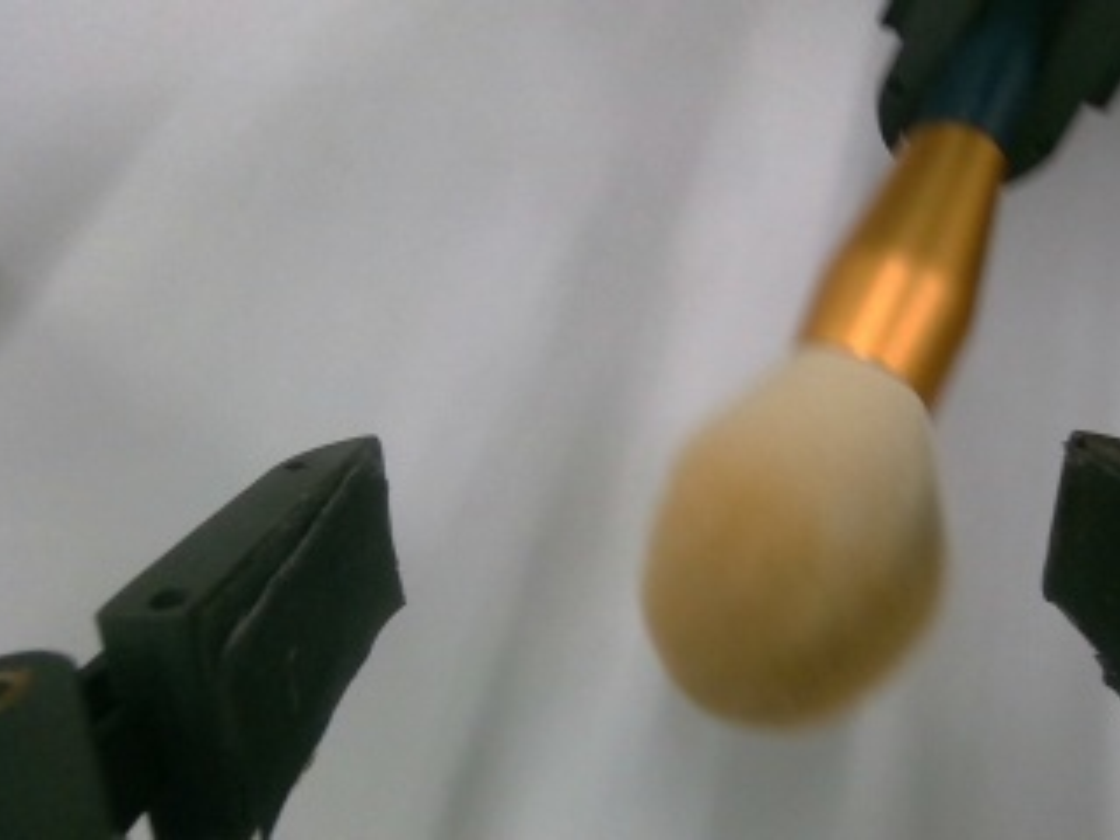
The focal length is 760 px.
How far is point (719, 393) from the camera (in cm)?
19.7
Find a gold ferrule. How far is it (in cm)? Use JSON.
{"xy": [897, 288], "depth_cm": 11.1}
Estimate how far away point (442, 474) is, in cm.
17.9
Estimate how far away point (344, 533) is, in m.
0.081
